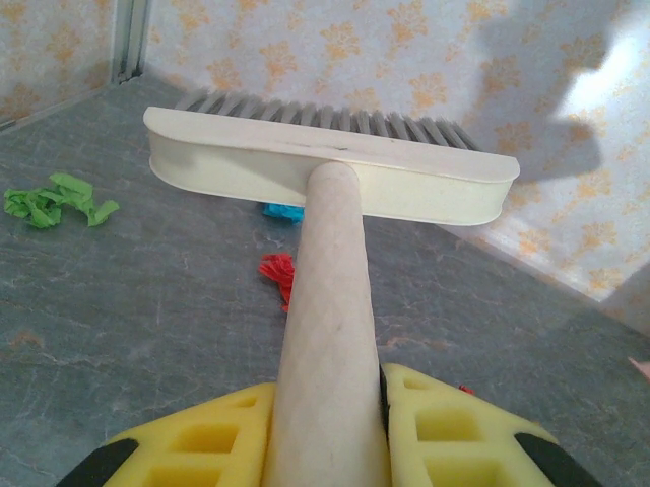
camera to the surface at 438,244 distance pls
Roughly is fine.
approximately 60 centimeters

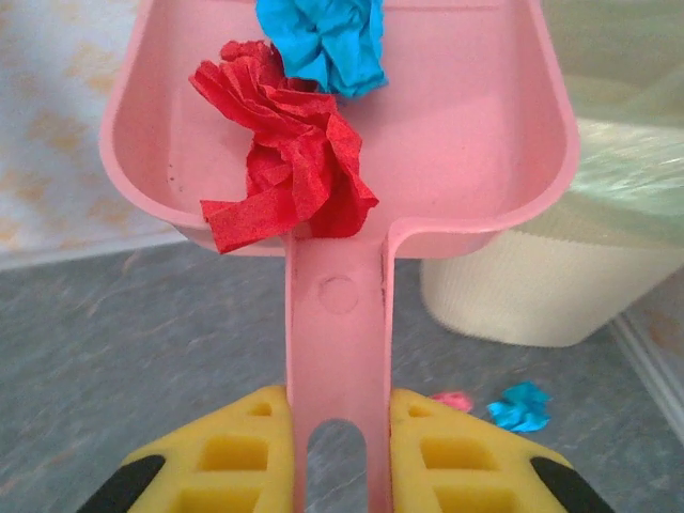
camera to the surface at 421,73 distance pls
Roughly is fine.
approximately 15 centimeters

